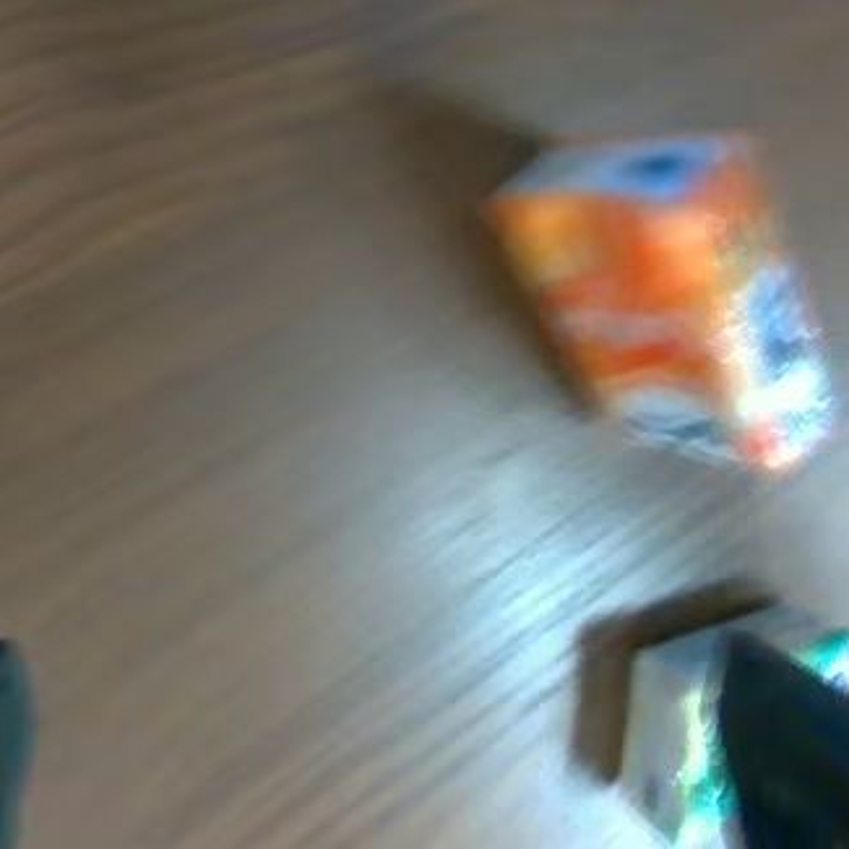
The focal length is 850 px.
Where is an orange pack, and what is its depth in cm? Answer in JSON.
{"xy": [628, 220], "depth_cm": 16.6}
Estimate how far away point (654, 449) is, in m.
0.238
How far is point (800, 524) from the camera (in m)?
0.279
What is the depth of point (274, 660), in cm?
19.4
